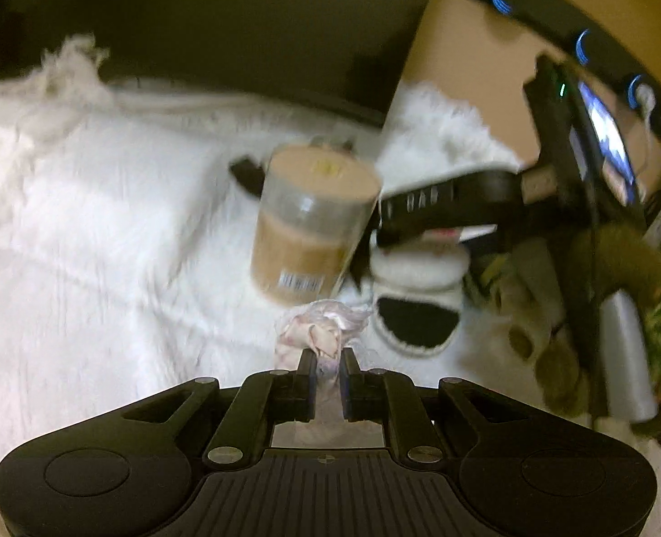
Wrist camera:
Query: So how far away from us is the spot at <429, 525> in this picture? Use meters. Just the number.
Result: 0.041
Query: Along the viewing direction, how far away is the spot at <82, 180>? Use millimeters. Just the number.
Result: 228
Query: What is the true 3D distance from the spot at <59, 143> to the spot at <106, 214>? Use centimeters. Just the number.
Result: 12.2
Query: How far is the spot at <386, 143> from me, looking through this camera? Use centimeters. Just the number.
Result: 41.5
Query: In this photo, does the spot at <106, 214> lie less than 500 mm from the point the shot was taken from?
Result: Yes
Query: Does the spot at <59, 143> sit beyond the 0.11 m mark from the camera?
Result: Yes
